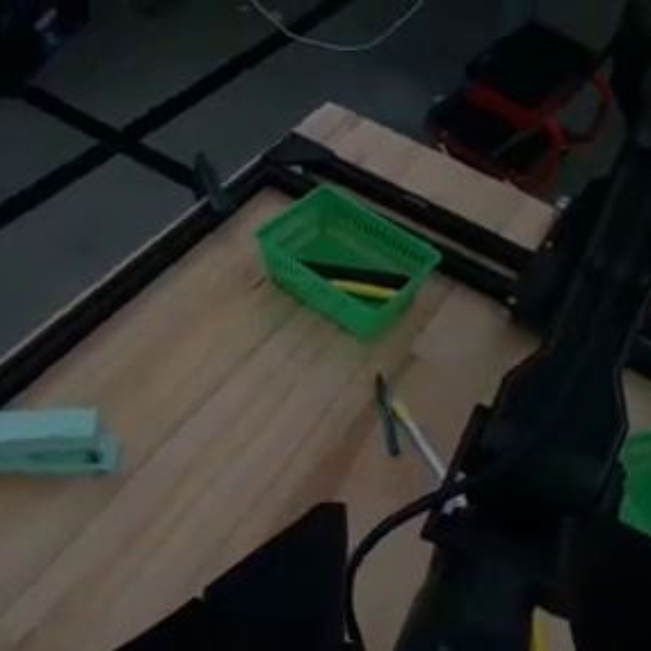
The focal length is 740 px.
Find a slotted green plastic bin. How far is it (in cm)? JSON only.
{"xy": [330, 231], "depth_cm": 78.2}
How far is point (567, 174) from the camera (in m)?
2.188
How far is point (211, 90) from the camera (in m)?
2.352
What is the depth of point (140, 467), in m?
0.605
